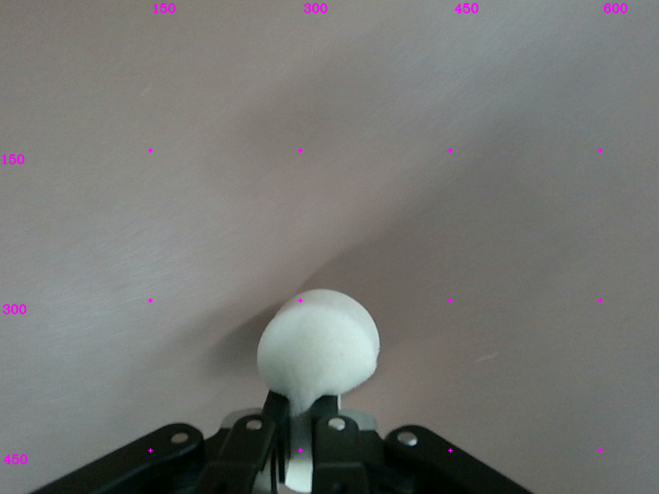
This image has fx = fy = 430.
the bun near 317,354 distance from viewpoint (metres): 0.142
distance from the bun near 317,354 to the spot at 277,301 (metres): 0.043
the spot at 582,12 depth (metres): 0.177
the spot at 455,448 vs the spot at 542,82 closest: spot at 455,448
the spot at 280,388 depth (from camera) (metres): 0.140
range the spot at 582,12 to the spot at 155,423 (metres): 0.251
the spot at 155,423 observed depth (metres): 0.180
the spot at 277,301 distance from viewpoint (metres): 0.179
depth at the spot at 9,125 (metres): 0.162
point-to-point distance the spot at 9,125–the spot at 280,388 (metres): 0.144
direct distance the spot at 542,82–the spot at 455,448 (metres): 0.153
